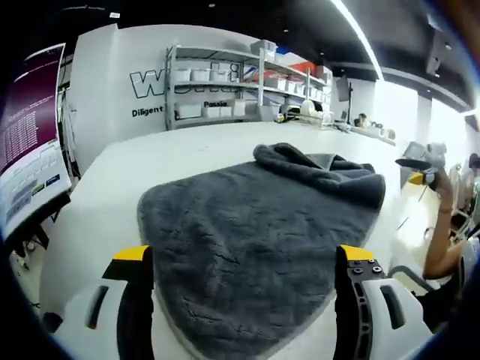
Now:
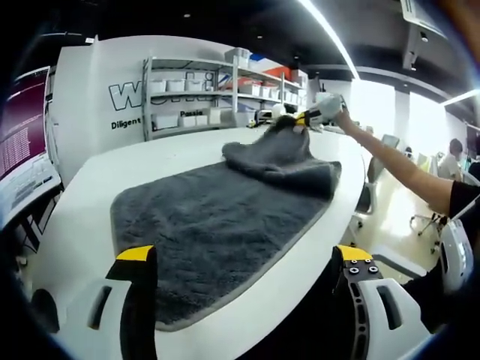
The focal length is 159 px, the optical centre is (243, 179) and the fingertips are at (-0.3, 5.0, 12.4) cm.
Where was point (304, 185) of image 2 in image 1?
[358, 195]
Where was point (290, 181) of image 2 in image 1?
[345, 191]
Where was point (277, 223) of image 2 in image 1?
[340, 236]
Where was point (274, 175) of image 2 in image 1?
[329, 183]
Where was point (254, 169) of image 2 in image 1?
[305, 174]
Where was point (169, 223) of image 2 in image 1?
[221, 235]
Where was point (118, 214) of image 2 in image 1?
[149, 219]
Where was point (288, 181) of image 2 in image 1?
[342, 190]
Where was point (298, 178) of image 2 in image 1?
[353, 188]
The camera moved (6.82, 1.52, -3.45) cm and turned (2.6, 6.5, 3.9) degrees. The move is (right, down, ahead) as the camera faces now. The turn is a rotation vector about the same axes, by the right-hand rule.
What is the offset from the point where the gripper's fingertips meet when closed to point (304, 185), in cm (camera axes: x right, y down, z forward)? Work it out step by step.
Match in image 1: (358, 195)
Lens distortion: too large to triangulate
Depth ≈ 31.0 cm
Right of the camera ≈ 12.6 cm
Down from the camera ≈ 1.2 cm
From the fingertips = (right, down, depth) − fingertips = (12.6, 1.2, 31.0) − (-0.3, 5.0, 12.4) = (12.9, -3.8, 18.6) cm
Between the fingers? no
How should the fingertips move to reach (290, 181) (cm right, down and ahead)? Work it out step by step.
Match in image 1: (345, 191)
Lens distortion: too large to triangulate
Depth ≈ 32.5 cm
Right of the camera ≈ 9.9 cm
Down from the camera ≈ 0.5 cm
From the fingertips = (right, down, depth) − fingertips = (9.9, 0.5, 32.5) − (-0.3, 5.0, 12.4) = (10.2, -4.5, 20.1) cm
Between the fingers? no
